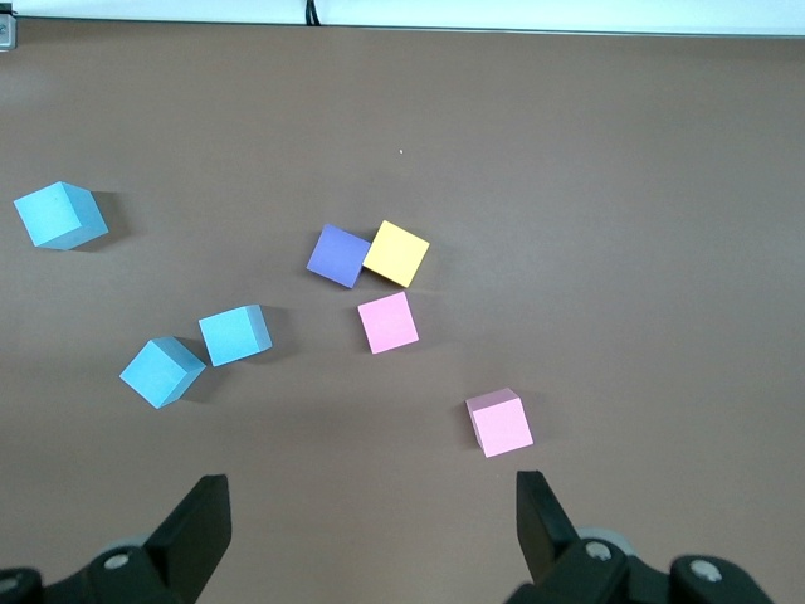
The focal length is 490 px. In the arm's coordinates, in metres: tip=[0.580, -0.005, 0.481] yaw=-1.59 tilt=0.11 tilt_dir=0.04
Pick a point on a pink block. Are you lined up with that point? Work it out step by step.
Pink block: pixel (496, 412)
Spot straight below the gripper: (396, 346)
Offset right in the image ≈ 0.119 m
Offset up in the image ≈ -0.076 m
Image right, in the arm's axes = (cos(yaw), sin(yaw)) = (cos(-1.59), sin(-1.59)) = (-0.019, -1.000)
Image up, in the arm's axes = (-sin(yaw), cos(yaw)) = (1.000, -0.019)
Move = offset right · image right + offset up · image up = 0.119 · (-0.019, -1.000) + (-0.076) · (1.000, -0.019) = (-0.078, -0.118) m
Goal = tip + move = (0.580, -0.005) + (-0.078, -0.118) = (0.502, -0.123) m
Length of the move = √((-0.078)² + (-0.118)²) = 0.141 m
Lined up (within 0.02 m)? 0.141 ≥ 0.02, so no
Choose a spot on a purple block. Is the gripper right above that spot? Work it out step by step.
Purple block: pixel (340, 252)
Spot straight below the gripper: (396, 346)
Offset right in the image ≈ -0.065 m
Offset up in the image ≈ 0.120 m
Image right, in the arm's axes = (cos(yaw), sin(yaw)) = (cos(-1.59), sin(-1.59)) = (-0.019, -1.000)
Image up, in the arm's axes = (-sin(yaw), cos(yaw)) = (1.000, -0.019)
Move = offset right · image right + offset up · image up = -0.065 · (-0.019, -1.000) + 0.120 · (1.000, -0.019) = (0.121, 0.063) m
Goal = tip + move = (0.580, -0.005) + (0.121, 0.063) = (0.701, 0.058) m
Length of the move = √(0.121² + 0.063²) = 0.136 m
Lined up (within 0.02 m)? 0.136 ≥ 0.02, so no
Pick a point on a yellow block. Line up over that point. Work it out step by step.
Yellow block: pixel (395, 254)
Spot straight below the gripper: (396, 346)
Offset right in the image ≈ 0.001 m
Offset up in the image ≈ 0.115 m
Image right, in the arm's axes = (cos(yaw), sin(yaw)) = (cos(-1.59), sin(-1.59)) = (-0.019, -1.000)
Image up, in the arm's axes = (-sin(yaw), cos(yaw)) = (1.000, -0.019)
Move = offset right · image right + offset up · image up = 0.001 · (-0.019, -1.000) + 0.115 · (1.000, -0.019) = (0.115, -0.003) m
Goal = tip + move = (0.580, -0.005) + (0.115, -0.003) = (0.695, -0.008) m
Length of the move = √(0.115² + (-0.003)²) = 0.115 m
Lined up to begin with (within 0.02 m)? 0.115 ≥ 0.02, so no
